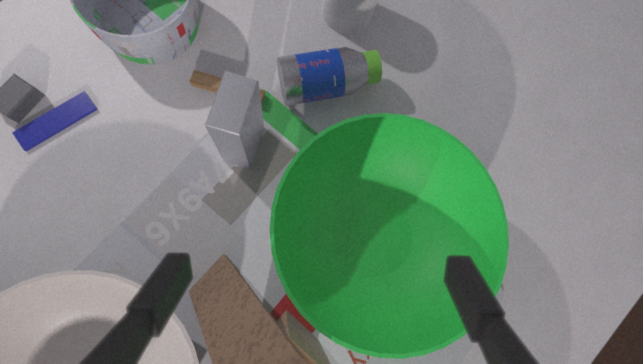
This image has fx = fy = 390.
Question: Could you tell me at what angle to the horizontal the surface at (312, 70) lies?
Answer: 11°

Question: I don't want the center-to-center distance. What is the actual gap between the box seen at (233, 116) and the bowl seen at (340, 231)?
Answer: 0.036 metres

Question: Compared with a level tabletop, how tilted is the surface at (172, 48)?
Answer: 83°

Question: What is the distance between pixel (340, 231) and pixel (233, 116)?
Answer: 0.142 metres

